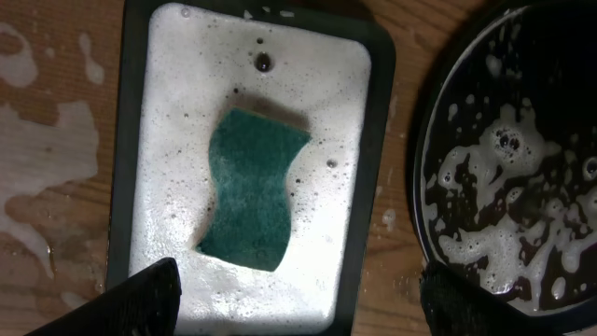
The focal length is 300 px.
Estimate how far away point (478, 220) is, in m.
0.30
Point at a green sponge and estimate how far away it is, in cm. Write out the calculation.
Location: (255, 187)
Edge pixels: (234, 263), (264, 118)
Apparent size = √((264 - 234)² + (263 - 118)²) = 148 px
Physical size ≈ 11.2 cm
Distance from the camera = focal length · physical size / apparent size = 300 · 11.2 / 148 = 22.7 cm
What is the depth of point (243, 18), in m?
0.23
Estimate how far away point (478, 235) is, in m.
0.30
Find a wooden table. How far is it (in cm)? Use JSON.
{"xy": [47, 159], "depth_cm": 22.3}
